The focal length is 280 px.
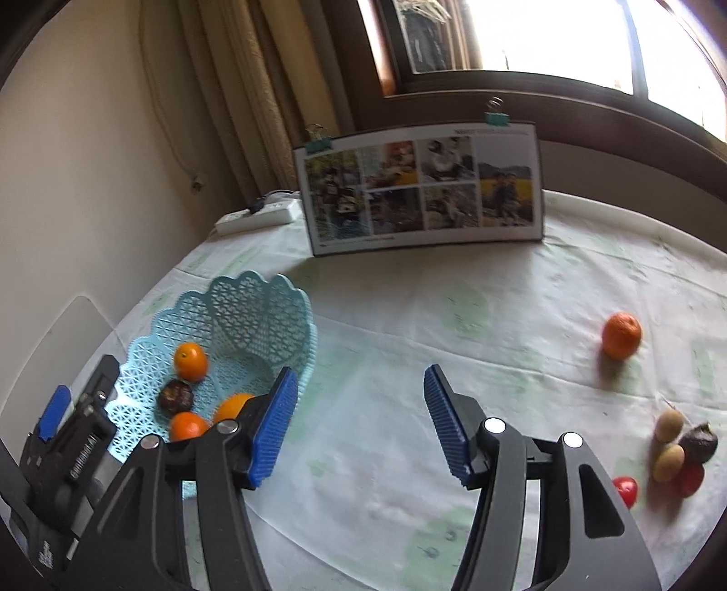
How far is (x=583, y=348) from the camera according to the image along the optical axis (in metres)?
0.17

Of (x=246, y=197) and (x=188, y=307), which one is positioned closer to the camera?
(x=188, y=307)

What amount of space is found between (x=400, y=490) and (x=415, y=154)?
0.31 m

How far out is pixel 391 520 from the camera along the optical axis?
12.6 centimetres

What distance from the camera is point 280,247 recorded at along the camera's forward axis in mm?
405

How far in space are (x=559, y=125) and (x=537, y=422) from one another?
2.116ft

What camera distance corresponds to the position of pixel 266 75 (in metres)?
0.51

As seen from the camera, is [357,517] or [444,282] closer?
[357,517]

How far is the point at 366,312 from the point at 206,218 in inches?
29.80

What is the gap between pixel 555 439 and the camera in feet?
0.43

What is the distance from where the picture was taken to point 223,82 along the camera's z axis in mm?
552

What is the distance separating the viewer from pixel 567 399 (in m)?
0.15

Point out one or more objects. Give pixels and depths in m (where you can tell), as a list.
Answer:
- clipped photo board (423, 191): 0.294 m
- loose orange (621, 335)
- light blue lattice basket (268, 314): 0.250 m
- dark wrinkled fruit (176, 397): 0.199 m
- white power strip (257, 218): 0.475 m

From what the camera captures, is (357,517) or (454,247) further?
(454,247)

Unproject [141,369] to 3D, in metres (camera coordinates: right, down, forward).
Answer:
(-0.223, 0.070, 0.214)

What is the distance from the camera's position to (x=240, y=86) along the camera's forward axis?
0.56 metres

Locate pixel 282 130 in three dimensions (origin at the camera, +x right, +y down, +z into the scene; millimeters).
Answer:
(-207, -448, 621)

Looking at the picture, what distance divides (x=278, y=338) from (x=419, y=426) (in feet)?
0.46
